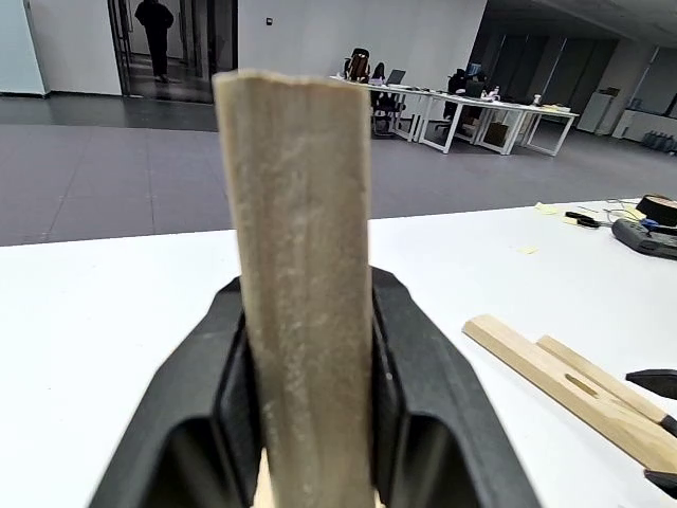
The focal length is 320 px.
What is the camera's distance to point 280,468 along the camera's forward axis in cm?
6.9

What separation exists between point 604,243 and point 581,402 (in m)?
0.539

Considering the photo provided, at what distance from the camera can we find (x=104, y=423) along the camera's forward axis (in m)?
0.229

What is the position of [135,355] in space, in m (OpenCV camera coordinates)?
(-0.173, 0.079, 0.281)

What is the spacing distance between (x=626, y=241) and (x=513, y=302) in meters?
0.474

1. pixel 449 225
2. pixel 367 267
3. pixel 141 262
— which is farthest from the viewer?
pixel 449 225

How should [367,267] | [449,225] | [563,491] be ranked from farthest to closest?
[449,225]
[563,491]
[367,267]

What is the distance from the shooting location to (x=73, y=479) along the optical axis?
0.197 meters

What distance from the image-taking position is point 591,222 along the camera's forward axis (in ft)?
2.516

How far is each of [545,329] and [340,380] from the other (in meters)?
0.434

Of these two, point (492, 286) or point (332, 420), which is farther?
point (492, 286)

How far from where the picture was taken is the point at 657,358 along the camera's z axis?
38.0cm

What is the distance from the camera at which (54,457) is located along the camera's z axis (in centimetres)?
20.5

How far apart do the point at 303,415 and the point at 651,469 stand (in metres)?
0.366

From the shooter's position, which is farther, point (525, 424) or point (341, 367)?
point (525, 424)

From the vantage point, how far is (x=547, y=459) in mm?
259

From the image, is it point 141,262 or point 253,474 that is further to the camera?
point 141,262

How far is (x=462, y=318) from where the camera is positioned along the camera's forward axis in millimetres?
399

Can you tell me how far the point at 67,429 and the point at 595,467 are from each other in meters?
0.403

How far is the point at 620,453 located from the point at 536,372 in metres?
0.085

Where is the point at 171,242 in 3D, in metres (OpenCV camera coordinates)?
(-0.218, -0.030, 0.434)

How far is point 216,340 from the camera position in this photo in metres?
0.063

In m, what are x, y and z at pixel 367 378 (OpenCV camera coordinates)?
(0.007, 0.022, 0.063)
